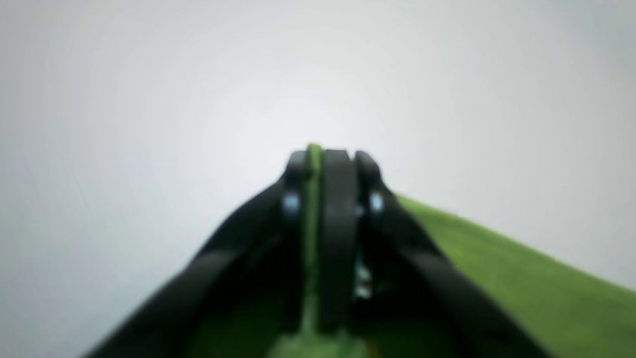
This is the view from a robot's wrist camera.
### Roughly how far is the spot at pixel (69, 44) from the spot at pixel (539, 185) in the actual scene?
Just about 0.16m.

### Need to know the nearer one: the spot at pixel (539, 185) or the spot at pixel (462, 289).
Pretty sure it's the spot at pixel (462, 289).

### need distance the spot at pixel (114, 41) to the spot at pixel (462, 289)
They're about 0.13m apart.

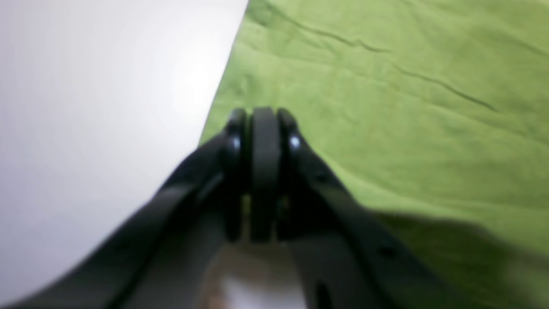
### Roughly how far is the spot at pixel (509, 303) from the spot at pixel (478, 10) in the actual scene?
Just about 0.22m.

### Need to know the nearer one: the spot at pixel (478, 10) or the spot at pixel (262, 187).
Pretty sure it's the spot at pixel (262, 187).

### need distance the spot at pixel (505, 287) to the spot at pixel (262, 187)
They're about 0.21m apart.

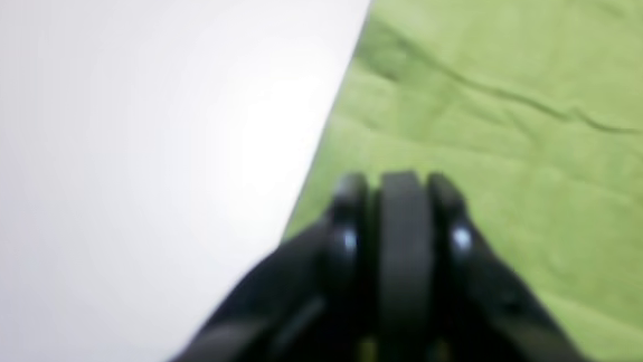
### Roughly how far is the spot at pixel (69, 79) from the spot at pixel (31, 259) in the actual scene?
Just about 0.06m.

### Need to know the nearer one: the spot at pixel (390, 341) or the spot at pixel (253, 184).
Pretty sure it's the spot at pixel (390, 341).

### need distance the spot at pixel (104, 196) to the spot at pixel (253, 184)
They're about 0.04m apart.

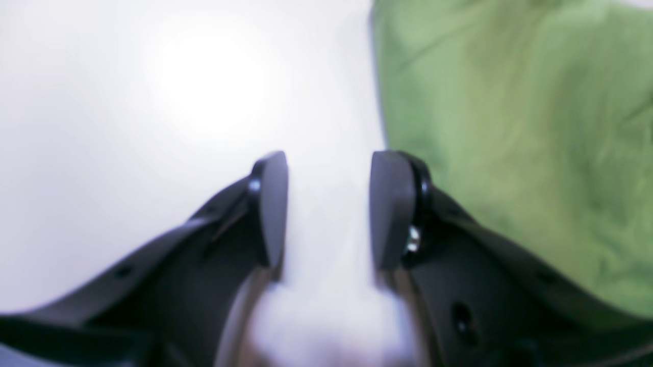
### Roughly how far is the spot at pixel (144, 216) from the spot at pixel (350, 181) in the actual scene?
Just about 0.08m.

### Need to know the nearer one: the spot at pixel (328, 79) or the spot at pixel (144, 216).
Pretty sure it's the spot at pixel (144, 216).

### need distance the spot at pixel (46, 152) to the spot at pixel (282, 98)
They're about 0.09m apart.

